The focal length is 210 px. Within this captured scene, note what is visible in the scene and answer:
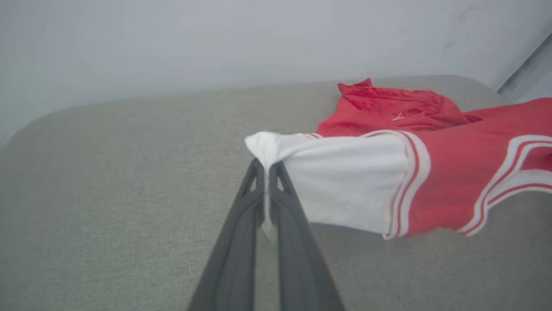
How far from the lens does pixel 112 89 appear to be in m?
0.531

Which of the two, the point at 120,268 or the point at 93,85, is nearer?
the point at 120,268

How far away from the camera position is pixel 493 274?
0.233m

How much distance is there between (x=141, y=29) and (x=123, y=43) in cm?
5.6

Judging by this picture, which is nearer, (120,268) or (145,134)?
(120,268)

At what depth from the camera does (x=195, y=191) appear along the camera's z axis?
26.9 centimetres

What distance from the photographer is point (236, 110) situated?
384 millimetres

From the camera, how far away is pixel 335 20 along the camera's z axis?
0.532 m

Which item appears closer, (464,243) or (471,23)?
(464,243)

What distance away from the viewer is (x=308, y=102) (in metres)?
0.410

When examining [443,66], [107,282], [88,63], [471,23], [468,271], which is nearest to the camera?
[107,282]

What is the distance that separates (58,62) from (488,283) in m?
0.856

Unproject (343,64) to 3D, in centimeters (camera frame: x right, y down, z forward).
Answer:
(21.1, -25.5, 63.3)

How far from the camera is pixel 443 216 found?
15.6 centimetres

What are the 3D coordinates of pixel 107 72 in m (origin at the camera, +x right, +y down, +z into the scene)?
(-0.406, -0.185, 0.500)

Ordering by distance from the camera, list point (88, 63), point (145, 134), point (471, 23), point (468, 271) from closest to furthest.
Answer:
1. point (468, 271)
2. point (145, 134)
3. point (88, 63)
4. point (471, 23)

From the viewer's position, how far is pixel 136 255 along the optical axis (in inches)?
8.63

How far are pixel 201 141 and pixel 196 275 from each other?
0.609 feet

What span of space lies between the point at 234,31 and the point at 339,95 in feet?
0.954

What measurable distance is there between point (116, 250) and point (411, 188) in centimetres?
28.6

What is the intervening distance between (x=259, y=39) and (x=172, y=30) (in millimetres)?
200

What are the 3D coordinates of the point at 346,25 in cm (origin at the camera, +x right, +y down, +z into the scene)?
(19.0, -32.5, 54.6)

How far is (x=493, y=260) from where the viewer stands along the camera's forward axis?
242 mm
